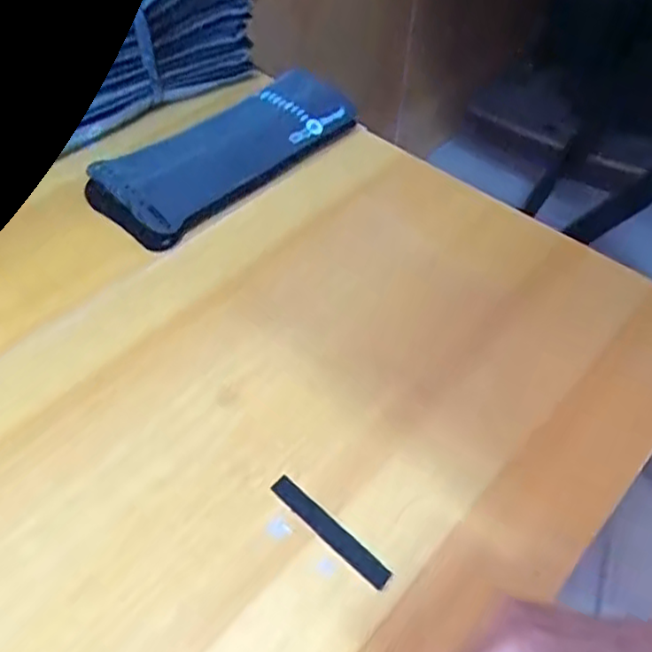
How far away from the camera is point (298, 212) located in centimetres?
46.9

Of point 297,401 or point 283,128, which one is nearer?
point 297,401

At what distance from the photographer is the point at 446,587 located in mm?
309

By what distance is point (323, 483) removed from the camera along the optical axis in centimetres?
33.9

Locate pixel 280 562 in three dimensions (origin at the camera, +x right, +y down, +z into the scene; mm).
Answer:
(-21, 110, 312)

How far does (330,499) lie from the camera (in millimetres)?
333

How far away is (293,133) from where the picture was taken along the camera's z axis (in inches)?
19.86

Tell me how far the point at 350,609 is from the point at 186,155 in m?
0.330

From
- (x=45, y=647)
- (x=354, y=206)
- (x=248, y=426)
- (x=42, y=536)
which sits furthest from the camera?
(x=354, y=206)

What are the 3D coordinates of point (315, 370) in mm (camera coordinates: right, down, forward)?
(-6, 25, 379)

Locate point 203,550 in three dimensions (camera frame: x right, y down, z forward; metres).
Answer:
(-0.057, 0.105, 0.314)

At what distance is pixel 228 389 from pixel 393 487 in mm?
103

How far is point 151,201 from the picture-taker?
447mm

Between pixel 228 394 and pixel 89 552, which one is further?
pixel 228 394

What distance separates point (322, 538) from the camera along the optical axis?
0.320 metres

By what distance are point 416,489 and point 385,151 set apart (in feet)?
0.896

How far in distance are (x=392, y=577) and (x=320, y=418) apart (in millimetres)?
90

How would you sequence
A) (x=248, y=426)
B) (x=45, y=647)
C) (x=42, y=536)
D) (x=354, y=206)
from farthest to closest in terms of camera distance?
1. (x=354, y=206)
2. (x=248, y=426)
3. (x=42, y=536)
4. (x=45, y=647)

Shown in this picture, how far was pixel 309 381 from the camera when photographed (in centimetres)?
37.3

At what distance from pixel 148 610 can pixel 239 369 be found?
0.131 m

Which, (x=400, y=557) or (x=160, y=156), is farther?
(x=160, y=156)

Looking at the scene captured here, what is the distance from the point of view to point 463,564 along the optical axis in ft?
1.030

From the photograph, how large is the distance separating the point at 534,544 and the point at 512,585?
0.072ft
